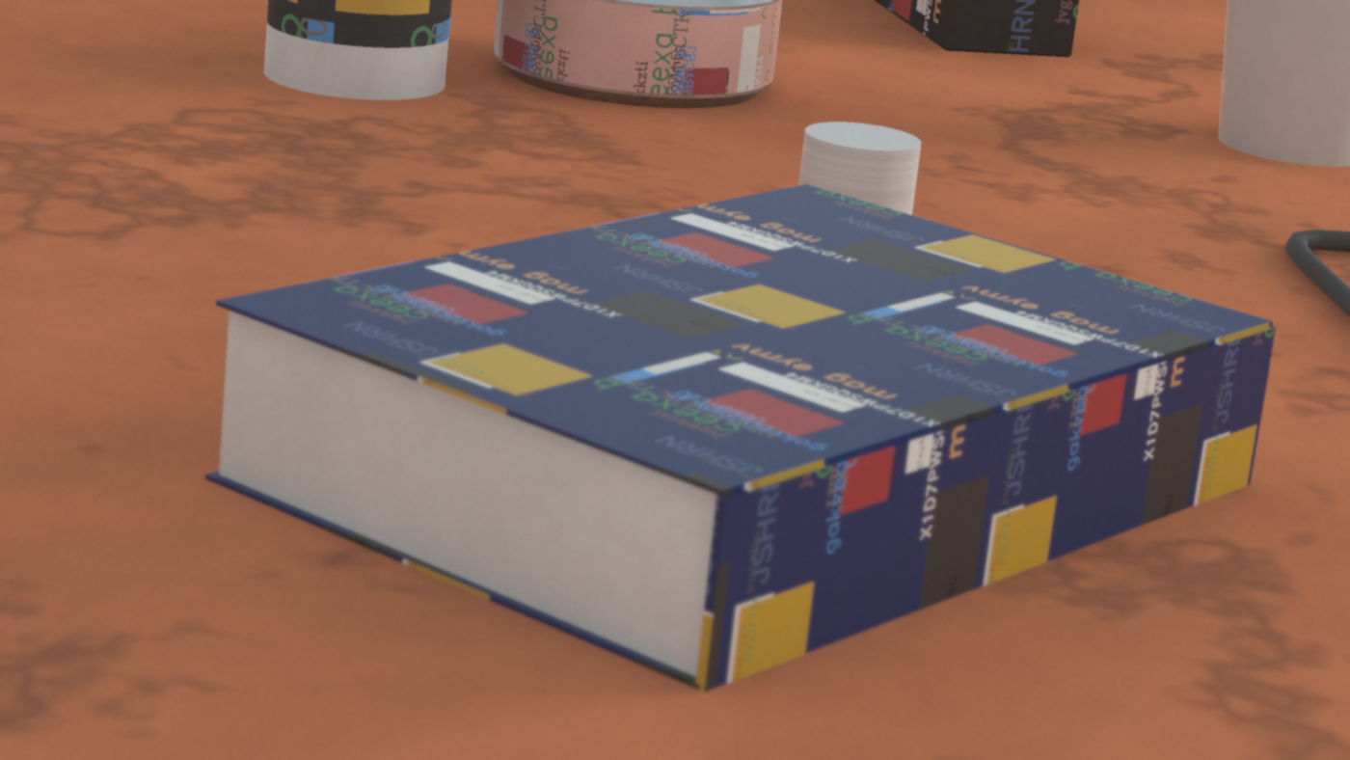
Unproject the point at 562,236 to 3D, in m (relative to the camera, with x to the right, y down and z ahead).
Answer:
(-0.023, -0.029, 0.630)

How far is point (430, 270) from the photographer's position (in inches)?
23.50

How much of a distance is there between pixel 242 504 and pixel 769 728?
0.398ft

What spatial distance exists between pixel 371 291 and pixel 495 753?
13.2 centimetres

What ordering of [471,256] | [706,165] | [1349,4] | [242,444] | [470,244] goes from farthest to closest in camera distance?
[1349,4] > [706,165] > [470,244] > [471,256] > [242,444]

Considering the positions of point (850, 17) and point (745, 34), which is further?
point (850, 17)

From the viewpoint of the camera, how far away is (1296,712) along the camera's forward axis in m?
0.521

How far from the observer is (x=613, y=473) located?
51.1cm

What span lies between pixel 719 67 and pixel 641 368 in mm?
372

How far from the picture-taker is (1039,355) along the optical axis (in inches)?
23.00

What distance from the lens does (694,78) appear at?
0.908 meters

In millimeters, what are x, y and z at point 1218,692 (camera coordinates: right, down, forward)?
(91, 52, 526)

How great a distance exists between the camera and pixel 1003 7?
103.8 cm

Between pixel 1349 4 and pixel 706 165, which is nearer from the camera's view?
pixel 706 165

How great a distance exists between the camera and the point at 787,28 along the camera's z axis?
1.048 metres

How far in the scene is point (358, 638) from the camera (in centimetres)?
51.0

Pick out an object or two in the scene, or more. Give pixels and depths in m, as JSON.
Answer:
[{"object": "book", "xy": [736, 420], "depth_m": 0.529}]

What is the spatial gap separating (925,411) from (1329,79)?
41.2 cm
